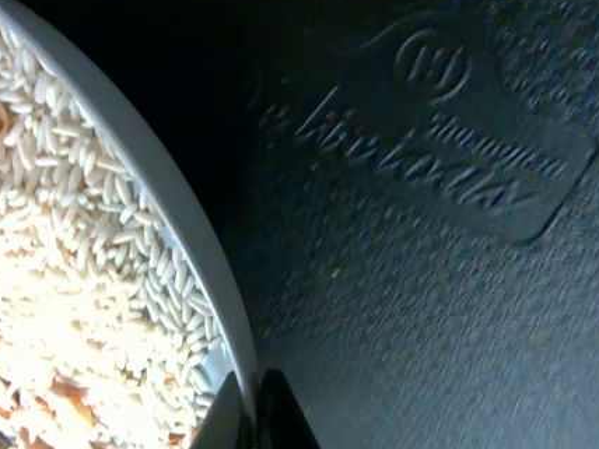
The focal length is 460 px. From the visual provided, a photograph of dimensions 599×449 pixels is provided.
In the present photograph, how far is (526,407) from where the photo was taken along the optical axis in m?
0.119

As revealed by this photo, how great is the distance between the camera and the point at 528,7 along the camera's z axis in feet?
0.271

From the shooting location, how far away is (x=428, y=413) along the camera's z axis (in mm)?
128

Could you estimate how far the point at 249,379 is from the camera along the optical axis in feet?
0.276

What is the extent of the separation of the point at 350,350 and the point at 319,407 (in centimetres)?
2.6

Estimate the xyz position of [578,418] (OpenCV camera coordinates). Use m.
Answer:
(0.069, 0.048, 0.117)

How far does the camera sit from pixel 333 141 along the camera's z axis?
10.1 cm

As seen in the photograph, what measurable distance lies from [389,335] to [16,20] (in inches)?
4.31

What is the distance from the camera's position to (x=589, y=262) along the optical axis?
99 mm

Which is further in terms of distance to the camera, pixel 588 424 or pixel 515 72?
pixel 588 424

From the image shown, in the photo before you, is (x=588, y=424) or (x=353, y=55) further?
(x=588, y=424)

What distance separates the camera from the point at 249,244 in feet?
0.387

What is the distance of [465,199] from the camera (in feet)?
0.328

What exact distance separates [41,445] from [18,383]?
2.2 cm

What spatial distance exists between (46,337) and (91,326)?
18 mm

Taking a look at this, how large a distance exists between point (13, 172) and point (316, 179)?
73 mm

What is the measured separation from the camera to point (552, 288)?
104 mm

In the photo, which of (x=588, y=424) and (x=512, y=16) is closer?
(x=512, y=16)

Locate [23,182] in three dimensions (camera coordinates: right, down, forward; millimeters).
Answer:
(-66, -10, 103)

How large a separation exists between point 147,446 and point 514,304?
102 mm

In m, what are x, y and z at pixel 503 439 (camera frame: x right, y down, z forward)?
(0.055, 0.058, 0.126)
